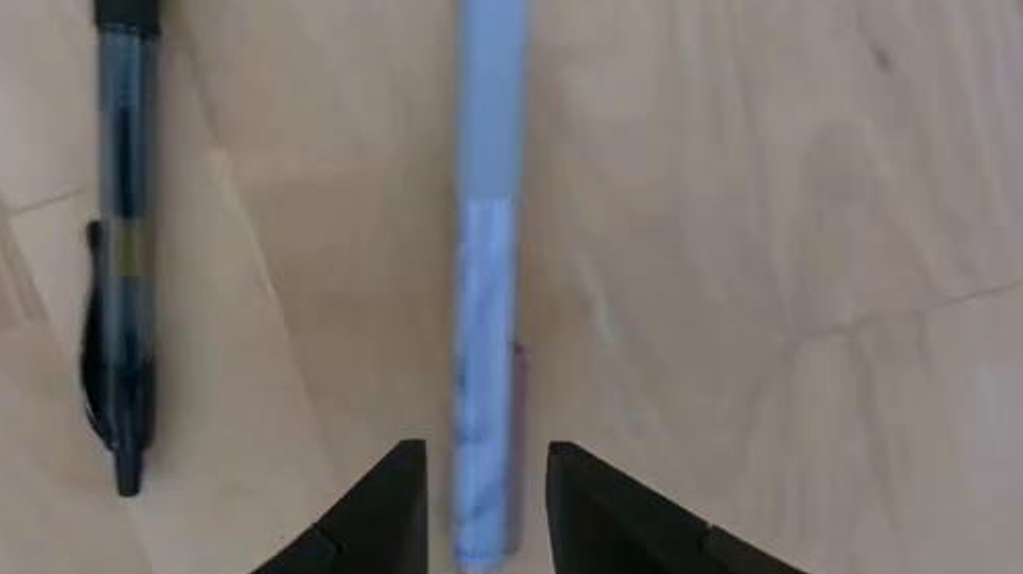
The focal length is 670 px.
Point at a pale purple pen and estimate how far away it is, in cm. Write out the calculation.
Position in the image: (482, 391)
Endpoints: (453, 295), (515, 296)
Span in the image = √((515 - 453)² + (296 - 295)²) = 62 px
Physical span ≈ 1.1 cm
Distance from the camera = focal length × physical span / span in the image = 670 × 1.1 / 62 = 11.9 cm
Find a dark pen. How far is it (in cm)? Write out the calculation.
Position in the image: (120, 289)
Endpoints: (88, 236), (150, 237)
Span in the image = √((150 - 88)² + (237 - 236)²) = 62 px
Physical span ≈ 1.2 cm
Distance from the camera = focal length × physical span / span in the image = 670 × 1.2 / 62 = 13.0 cm
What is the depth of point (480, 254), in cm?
12.2
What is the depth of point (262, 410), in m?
0.139
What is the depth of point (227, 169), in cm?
12.8
